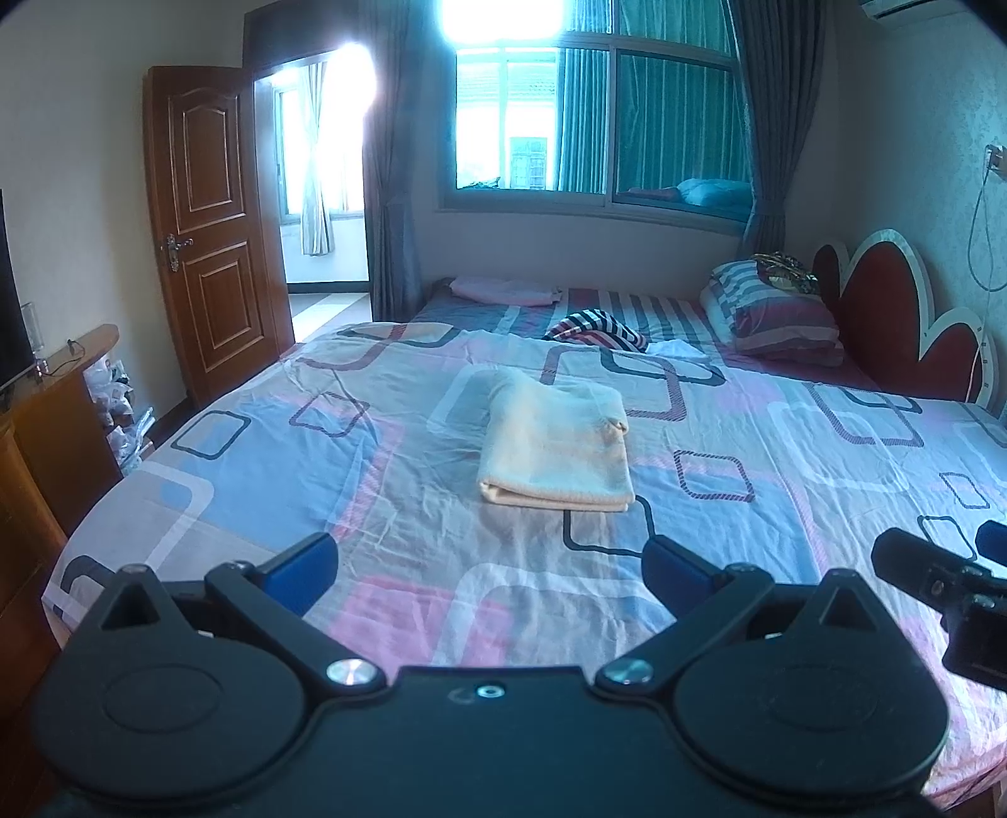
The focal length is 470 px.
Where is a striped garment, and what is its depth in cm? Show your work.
Pixel: (596, 328)
Endpoints: (558, 322), (641, 333)
Size in pixels = √((641 − 558)² + (333 − 322)²) = 84 px
Real size ≈ 26.4 cm
Depth = focal length × real size ÷ size in pixels = 470 × 26.4 ÷ 84 = 147.7 cm
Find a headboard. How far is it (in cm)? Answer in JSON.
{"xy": [879, 296], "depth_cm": 134.2}
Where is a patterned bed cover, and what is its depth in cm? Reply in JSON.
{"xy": [358, 438], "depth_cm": 60.8}
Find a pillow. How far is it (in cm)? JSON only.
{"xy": [774, 322], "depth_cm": 152.9}
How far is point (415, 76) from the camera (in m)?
1.813
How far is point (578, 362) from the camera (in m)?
0.865
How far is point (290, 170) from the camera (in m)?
3.691
